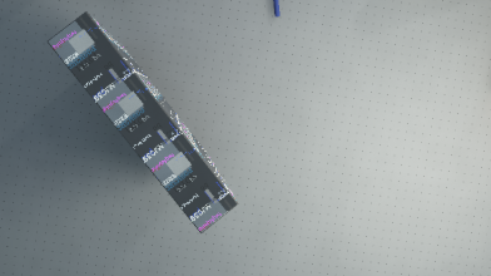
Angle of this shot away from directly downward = 10 degrees
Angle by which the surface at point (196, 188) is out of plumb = 90 degrees
